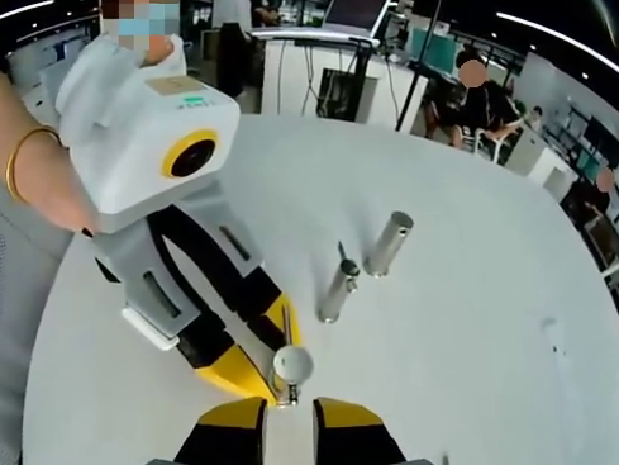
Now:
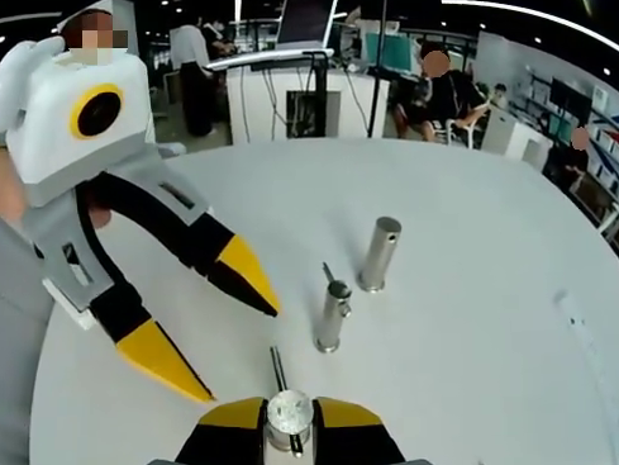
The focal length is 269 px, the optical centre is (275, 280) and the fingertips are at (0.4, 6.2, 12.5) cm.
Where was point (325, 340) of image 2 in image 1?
[327, 311]
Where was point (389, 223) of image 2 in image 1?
[402, 218]
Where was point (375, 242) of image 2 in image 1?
[387, 232]
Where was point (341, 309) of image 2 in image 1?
[348, 285]
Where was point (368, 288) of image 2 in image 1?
[373, 272]
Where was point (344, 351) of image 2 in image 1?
[342, 324]
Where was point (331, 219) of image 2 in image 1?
[348, 204]
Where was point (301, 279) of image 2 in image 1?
[311, 253]
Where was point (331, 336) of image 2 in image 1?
[332, 308]
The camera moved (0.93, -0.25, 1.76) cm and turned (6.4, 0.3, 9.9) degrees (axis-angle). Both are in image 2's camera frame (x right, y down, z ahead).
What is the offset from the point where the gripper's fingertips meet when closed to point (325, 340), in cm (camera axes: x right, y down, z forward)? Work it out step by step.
In image 1: (327, 311)
Lens distortion: small
With the camera's turn undone = (327, 311) rotated by (-6.4, -0.3, -9.9) degrees = (334, 332)
Shift in x = 334 - 325 = 9 px, too small to triangulate
Depth: about 17.6 cm
Right of the camera: about 3.4 cm
Down from the camera: about 4.1 cm
Offset = (right, down, depth) - fingertips = (3.4, 4.1, 17.6) - (0.4, 6.2, 12.5) = (3.0, -2.1, 5.1) cm
Between the fingers? no
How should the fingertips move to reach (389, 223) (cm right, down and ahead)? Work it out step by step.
In image 1: (402, 218)
Lens distortion: too large to triangulate
Depth: about 17.9 cm
Right of the camera: about 8.2 cm
Down from the camera: about -4.1 cm
Offset = (right, down, depth) - fingertips = (8.2, -4.1, 17.9) - (0.4, 6.2, 12.5) = (7.8, -10.3, 5.4) cm
Between the fingers? no
